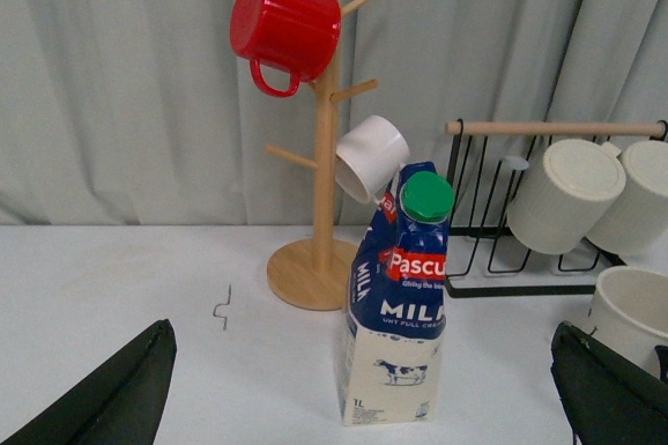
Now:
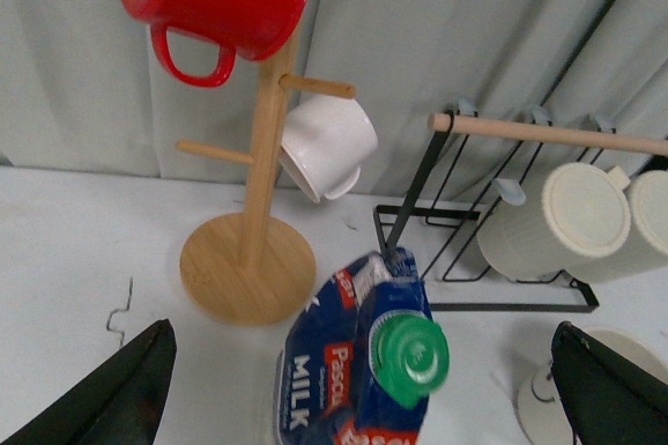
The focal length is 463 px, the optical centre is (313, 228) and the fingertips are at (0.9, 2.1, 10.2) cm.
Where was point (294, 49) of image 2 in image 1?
[337, 76]
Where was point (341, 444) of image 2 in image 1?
[390, 268]
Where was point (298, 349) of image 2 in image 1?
[360, 262]
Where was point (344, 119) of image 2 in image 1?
[382, 134]
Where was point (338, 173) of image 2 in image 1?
[383, 176]
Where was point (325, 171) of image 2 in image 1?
[373, 175]
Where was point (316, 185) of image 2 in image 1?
[368, 185]
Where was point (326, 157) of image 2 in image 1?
[373, 164]
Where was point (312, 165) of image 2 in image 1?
[363, 170]
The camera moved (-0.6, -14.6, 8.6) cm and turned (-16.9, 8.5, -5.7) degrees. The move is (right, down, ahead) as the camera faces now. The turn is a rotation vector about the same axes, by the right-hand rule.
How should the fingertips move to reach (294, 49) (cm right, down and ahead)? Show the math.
Match in image 1: (337, 76)
Lens distortion: small
Corrected for the turn = (337, 76) rotated by (16.9, -8.5, 5.7) degrees = (291, -97)
Shift in y = -97 − 49 = -146 px
Pixels from centre = -97 − 228 = -325 px
Depth = (focal length × move down − pixels from centre × move ahead) / shift = (463 × (-14.6) − (-325) × 8.6) / (-146) = (-6759.8 − (-2795)) / (-146) = -3964.8 / (-146) = 27.2 cm
Right of the camera = (x − centre x) × depth / focal length = (294 − 313) × 27.2 / 463 = -1.1 cm
Down from the camera = (y − centre y) × depth / focal length = (49 − 228) × 27.2 / 463 = -10.5 cm
Offset = (right, down, depth) − fingertips = (-1.1, -10.5, 27.2) − (0.9, 2.1, 10.2) = (-2.0, -12.6, 17.0) cm
If I closed now, would that point be between the fingertips? no
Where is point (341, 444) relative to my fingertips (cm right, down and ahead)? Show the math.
Match in image 1: (390, 268)
Lens distortion: small
Corrected for the turn = (390, 268) rotated by (16.9, -8.5, 5.7) degrees = (323, 134)
Shift in y = 134 − 444 = -310 px
Pixels from centre = 134 − 228 = -94 px
Depth = (focal length × move down − pixels from centre × move ahead) / shift = (463 × (-14.6) − (-94) × 8.6) / (-310) = (-6759.8 − (-808.4)) / (-310) = -5951.4 / (-310) = 19.2 cm
Right of the camera = (x − centre x) × depth / focal length = (341 − 313) × 19.2 / 463 = 1.2 cm
Down from the camera = (y − centre y) × depth / focal length = (444 − 228) × 19.2 / 463 = 9.0 cm
Offset = (right, down, depth) − fingertips = (1.2, 9.0, 19.2) − (0.9, 2.1, 10.2) = (0.3, 6.9, 9.0) cm
If I closed now, would that point be between the fingertips? no
